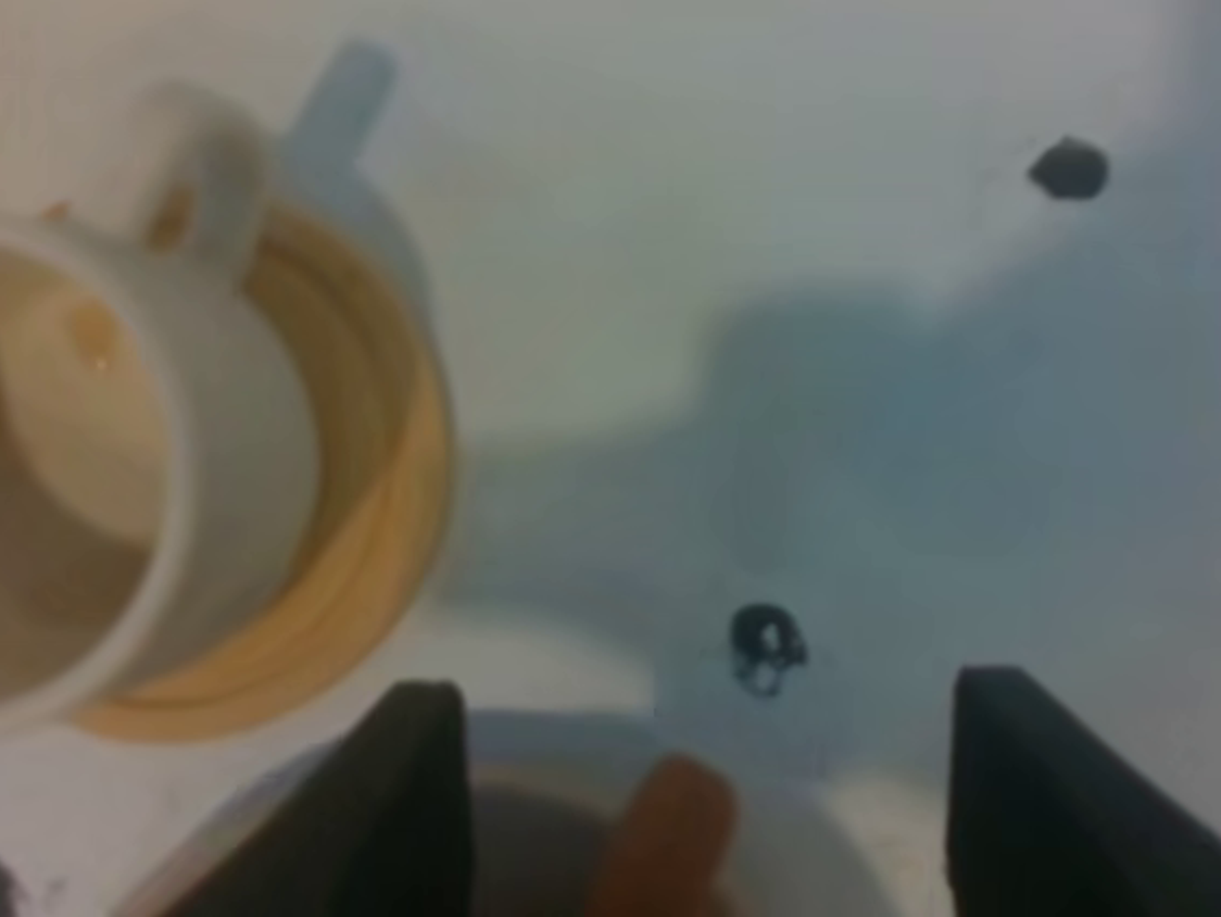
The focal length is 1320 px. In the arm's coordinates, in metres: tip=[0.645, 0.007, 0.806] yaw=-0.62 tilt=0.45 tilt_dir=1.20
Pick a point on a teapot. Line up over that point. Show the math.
Teapot: at (676, 837)
Where the gripper would land: (708, 648)
Error right in the image ≈ -0.004 m
Error up in the image ≈ -0.022 m
Image right, in the arm's axes = (cos(yaw), sin(yaw)) = (cos(-0.62), sin(-0.62)) = (0.814, -0.581)
Image up, in the arm's axes = (-sin(yaw), cos(yaw)) = (0.581, 0.814)
Move = error right × image right + error up × image up = -0.004 × (0.814, -0.581) + (-0.022) × (0.581, 0.814) = (-0.016, -0.016) m
Goal = tip + move = (0.645, 0.007) + (-0.016, -0.016) = (0.629, -0.009) m
Length of the move = √((-0.016)² + (-0.016)²) = 0.023 m
Lined up to begin with (within 0.02 m)? 0.023 ≥ 0.02, so no
